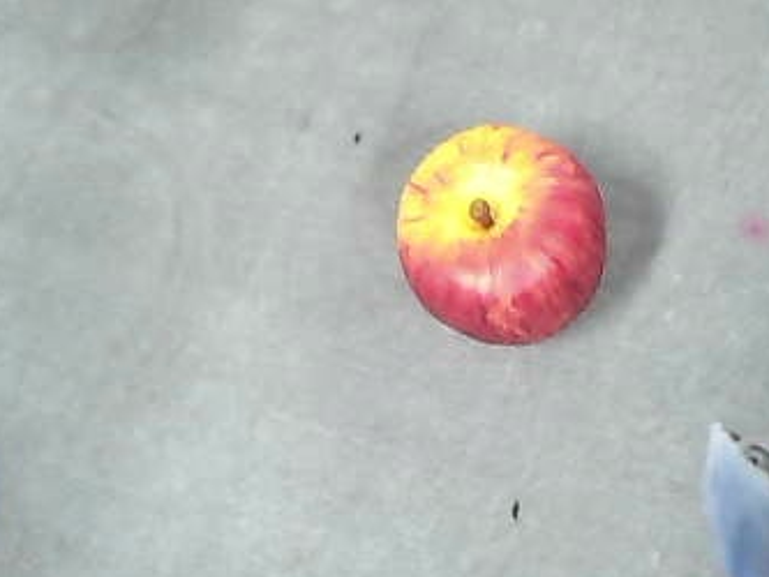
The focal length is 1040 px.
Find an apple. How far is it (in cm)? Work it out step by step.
Location: (502, 211)
Opposite edges: (502, 125), (502, 342)
Apparent size = 342 - 125 = 217 px
Physical size ≈ 7.2 cm
Distance from the camera = focal length * physical size / apparent size = 1040 * 7.2 / 217 = 34.5 cm
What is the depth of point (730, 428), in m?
0.351
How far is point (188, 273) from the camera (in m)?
0.421
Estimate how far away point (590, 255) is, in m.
0.333
